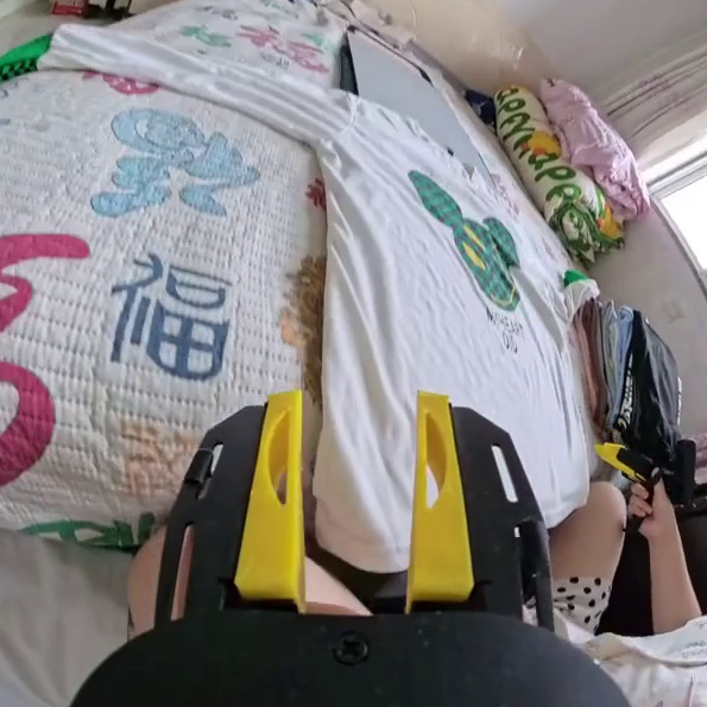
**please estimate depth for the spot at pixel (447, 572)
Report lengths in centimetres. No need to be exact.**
6

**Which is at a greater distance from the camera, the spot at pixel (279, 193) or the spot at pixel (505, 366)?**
spot at pixel (505, 366)

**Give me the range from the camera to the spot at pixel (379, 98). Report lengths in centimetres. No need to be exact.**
85

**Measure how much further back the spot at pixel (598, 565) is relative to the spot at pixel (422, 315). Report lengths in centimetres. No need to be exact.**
9

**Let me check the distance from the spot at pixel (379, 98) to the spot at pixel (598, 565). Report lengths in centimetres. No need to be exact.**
140

